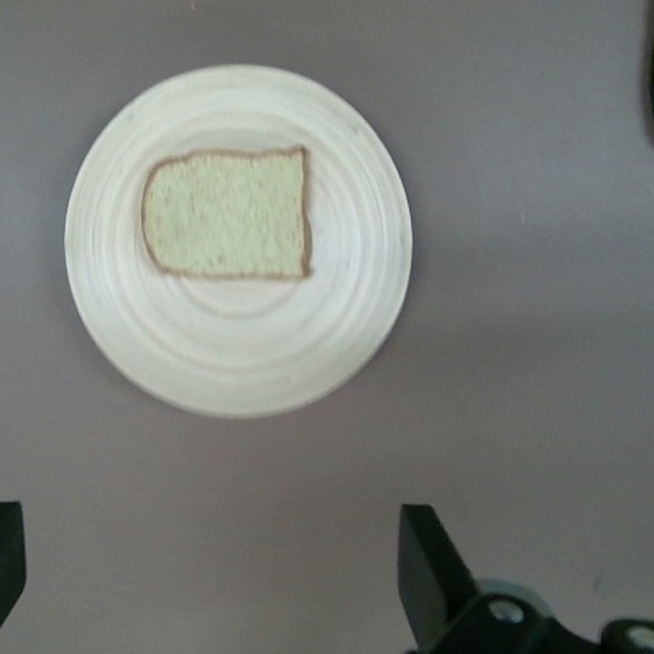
> how far in front of the tool tip is the toast, along the approach
Use a full sentence.
Along the tool axis, the toast sits beyond the tool tip by 40.5 cm.
> Determine how far the end effector tips are from the plate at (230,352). Use a full sentence.
Right now, the plate is 42.6 cm from the gripper tips.
> How far is the toast from the tool's pointing line, up or down, in the wrist camera image? Use a full sentence.
Aligning the fingers with the toast, as seen in the wrist camera, takes a vertical move of 10.6 cm up.
